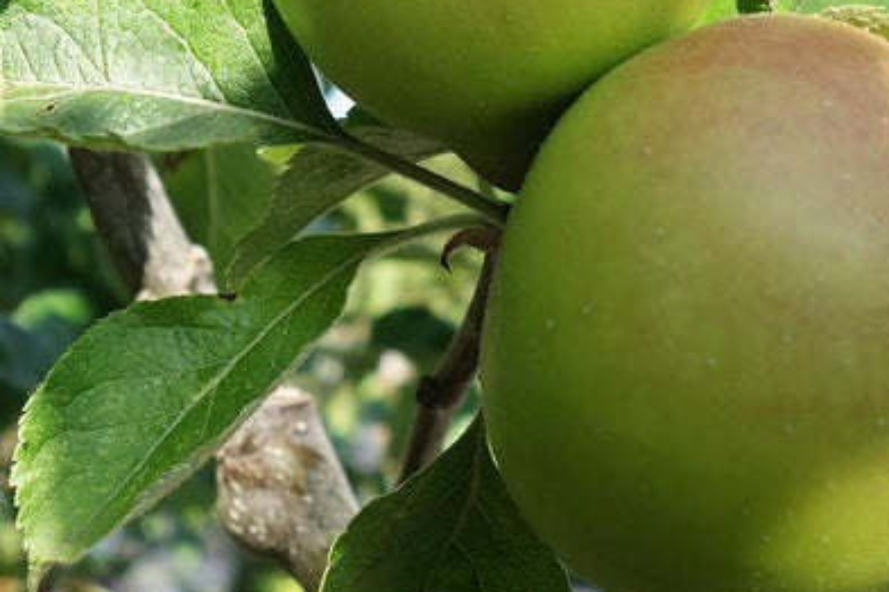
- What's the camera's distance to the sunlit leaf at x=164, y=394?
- About 13.0 in.
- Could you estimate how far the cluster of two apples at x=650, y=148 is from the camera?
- About 12.3 in.
